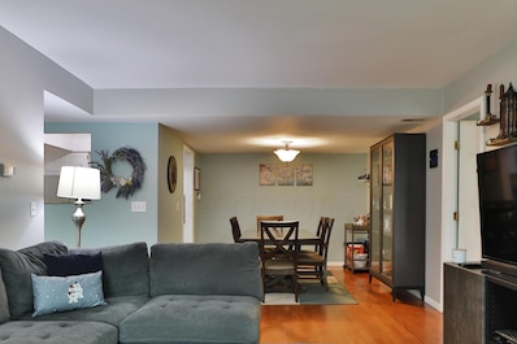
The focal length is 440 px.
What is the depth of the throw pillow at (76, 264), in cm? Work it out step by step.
Edge pixels: (45, 266), (103, 261)
Physical size ≈ 39.3 cm
Size in pixels = √((103 - 45)² + (266 - 261)²) = 58 px
Depth = focal length × physical size / size in pixels = 440 × 39.3 / 58 = 298.1 cm
